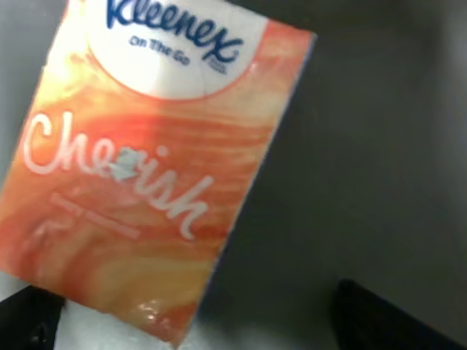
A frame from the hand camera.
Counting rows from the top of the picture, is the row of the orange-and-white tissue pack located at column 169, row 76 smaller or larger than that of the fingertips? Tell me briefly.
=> The row number is smaller for the orange-and-white tissue pack located at column 169, row 76.
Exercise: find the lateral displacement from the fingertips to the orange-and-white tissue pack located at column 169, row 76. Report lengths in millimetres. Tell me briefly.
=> Best guess: 4 millimeters to the left.
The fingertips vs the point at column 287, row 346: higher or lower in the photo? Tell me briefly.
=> In the photo, the fingertips appear higher than the point at column 287, row 346.
